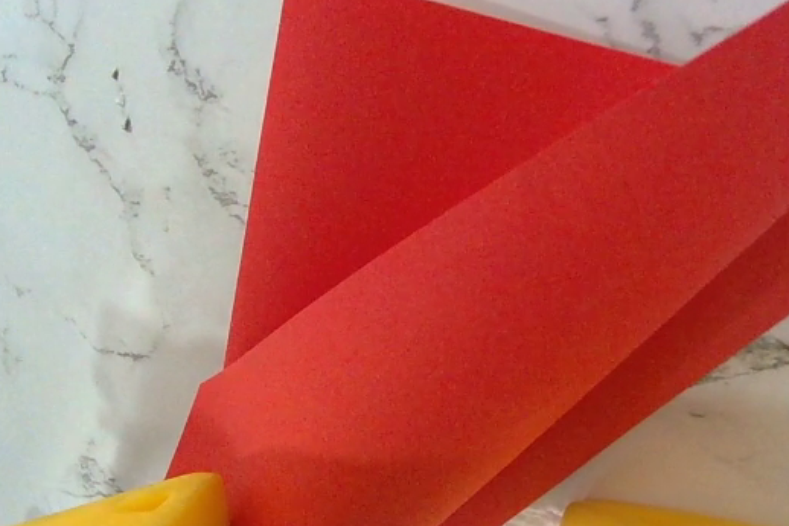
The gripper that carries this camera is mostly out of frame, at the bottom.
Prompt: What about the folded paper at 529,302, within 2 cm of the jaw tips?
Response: No.

